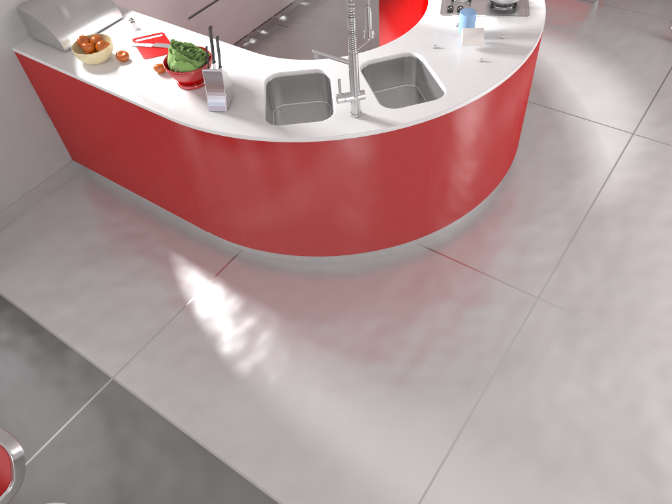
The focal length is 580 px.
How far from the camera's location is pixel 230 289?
3088 mm

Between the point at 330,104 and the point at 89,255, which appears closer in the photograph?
the point at 330,104

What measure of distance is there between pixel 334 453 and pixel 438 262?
3.81 ft

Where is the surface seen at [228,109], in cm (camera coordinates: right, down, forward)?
(-49, -65, 264)

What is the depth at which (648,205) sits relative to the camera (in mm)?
3273

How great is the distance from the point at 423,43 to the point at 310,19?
7.50 feet

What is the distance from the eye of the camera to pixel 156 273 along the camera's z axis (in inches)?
126

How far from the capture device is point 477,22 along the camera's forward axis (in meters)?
2.98

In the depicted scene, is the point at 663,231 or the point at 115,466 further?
the point at 663,231

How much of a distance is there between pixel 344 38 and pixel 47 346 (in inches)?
125

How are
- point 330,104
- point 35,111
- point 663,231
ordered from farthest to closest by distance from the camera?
point 35,111 > point 663,231 > point 330,104

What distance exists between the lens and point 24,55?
311 centimetres

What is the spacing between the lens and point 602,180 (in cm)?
342

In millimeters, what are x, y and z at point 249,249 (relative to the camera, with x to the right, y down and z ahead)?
(-483, -16, 3230)

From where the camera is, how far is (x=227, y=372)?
9.09ft

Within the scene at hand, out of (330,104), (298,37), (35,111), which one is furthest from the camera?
(298,37)

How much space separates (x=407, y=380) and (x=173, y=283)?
1.36 meters

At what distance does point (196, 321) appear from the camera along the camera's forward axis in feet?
9.74

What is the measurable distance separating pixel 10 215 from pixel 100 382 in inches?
55.4

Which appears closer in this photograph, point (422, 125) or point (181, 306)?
point (422, 125)

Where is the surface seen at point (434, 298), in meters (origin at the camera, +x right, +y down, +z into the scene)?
(0.50, 0.24, 2.96)

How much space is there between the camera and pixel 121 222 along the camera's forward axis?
137 inches

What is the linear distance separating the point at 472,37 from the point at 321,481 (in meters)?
2.11
